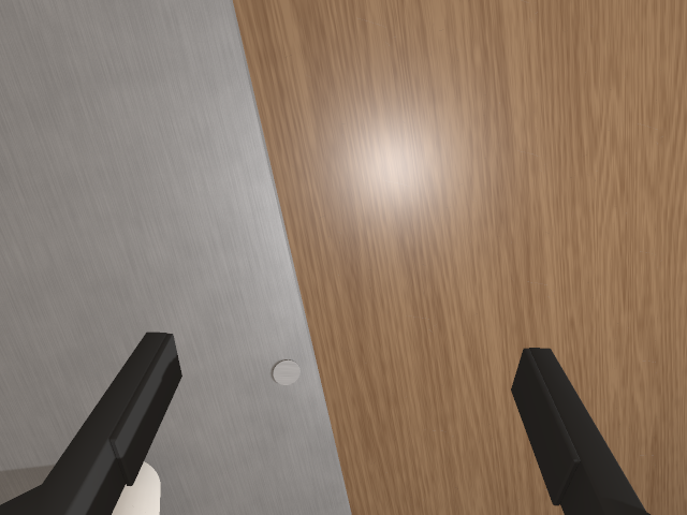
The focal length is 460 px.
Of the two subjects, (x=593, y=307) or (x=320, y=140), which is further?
(x=593, y=307)

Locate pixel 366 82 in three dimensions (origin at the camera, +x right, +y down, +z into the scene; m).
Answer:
(0.048, -0.362, 0.946)

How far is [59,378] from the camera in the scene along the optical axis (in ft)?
1.072

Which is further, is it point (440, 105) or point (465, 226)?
point (465, 226)

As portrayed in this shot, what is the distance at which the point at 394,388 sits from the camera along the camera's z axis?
1.138m

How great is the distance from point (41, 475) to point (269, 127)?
72.6 cm

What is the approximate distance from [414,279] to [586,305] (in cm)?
49.7

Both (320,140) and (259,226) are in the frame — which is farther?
(320,140)

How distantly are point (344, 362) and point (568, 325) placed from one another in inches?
24.01

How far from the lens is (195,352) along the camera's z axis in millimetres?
345

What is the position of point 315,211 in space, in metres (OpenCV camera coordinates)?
(-0.061, -0.098, 0.987)

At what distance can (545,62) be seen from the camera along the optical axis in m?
1.023

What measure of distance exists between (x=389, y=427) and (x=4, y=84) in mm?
1082

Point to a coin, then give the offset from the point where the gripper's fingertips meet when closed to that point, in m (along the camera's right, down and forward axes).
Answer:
(286, 371), offset (-0.046, 0.065, 0.253)

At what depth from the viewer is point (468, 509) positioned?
4.221 ft

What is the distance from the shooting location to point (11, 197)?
0.962 feet

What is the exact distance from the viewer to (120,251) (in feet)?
1.036

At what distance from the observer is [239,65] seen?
0.305 metres
